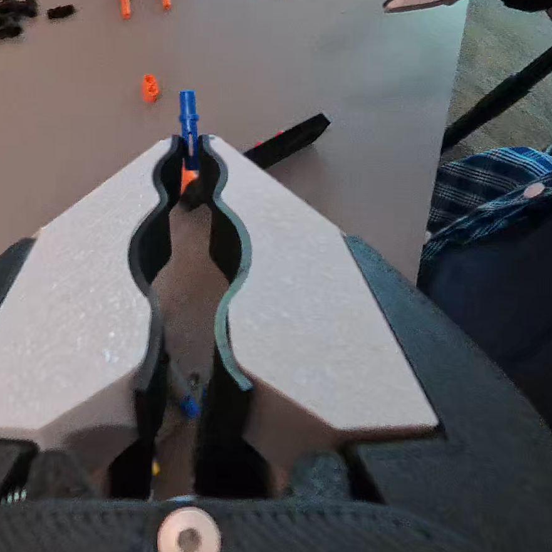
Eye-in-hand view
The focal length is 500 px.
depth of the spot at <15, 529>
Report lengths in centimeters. Roughly 5.1 centimeters.
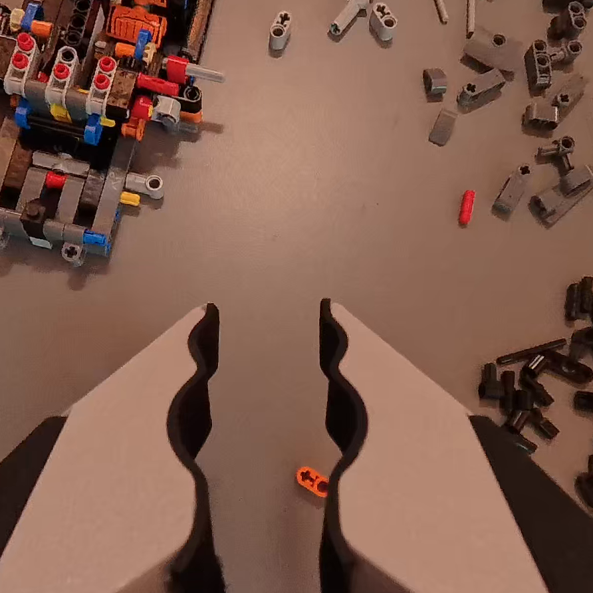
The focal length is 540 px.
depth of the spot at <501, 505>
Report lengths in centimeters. Roughly 7.5 centimeters.
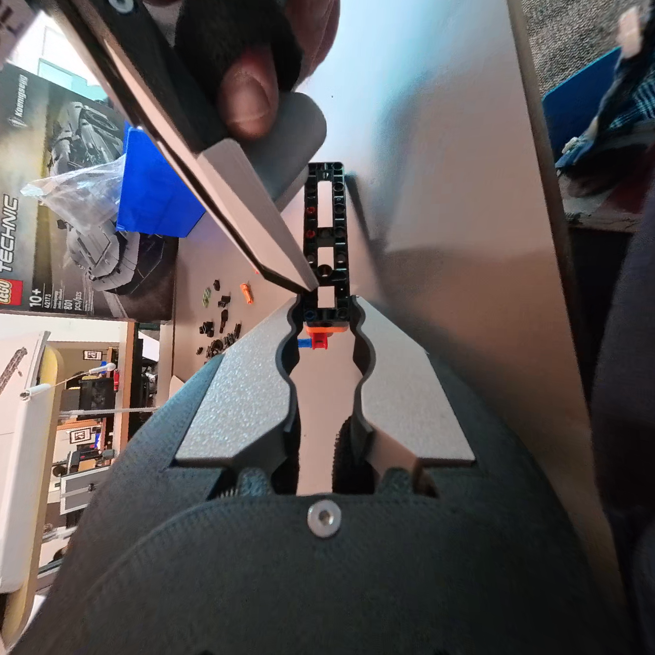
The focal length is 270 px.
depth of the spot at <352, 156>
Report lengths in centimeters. Roughly 16.8 centimeters.
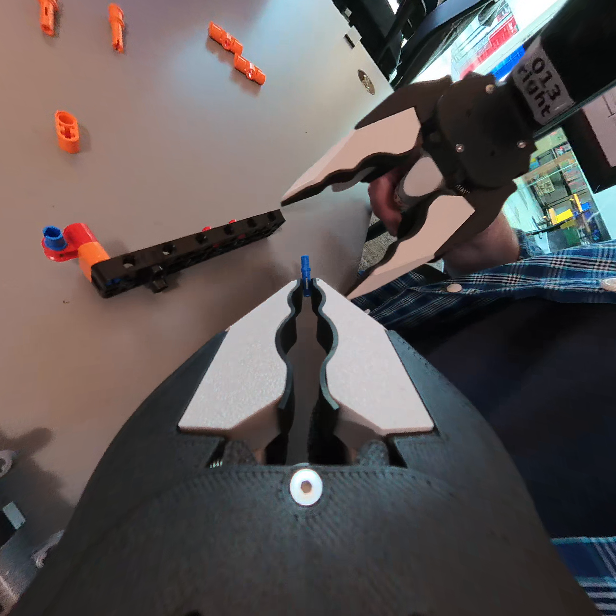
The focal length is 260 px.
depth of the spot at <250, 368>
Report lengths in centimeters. Roughly 8.0 centimeters.
